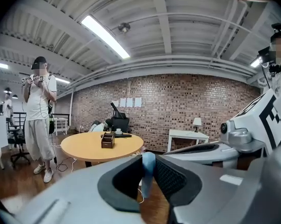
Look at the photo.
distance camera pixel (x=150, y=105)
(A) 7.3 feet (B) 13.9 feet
(A)

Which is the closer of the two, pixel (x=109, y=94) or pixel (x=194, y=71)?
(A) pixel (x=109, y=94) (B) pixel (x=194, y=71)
(B)

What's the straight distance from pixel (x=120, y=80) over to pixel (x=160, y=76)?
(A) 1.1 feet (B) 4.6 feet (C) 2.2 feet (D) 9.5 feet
(B)

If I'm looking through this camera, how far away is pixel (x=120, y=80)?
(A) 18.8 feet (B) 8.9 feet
(B)

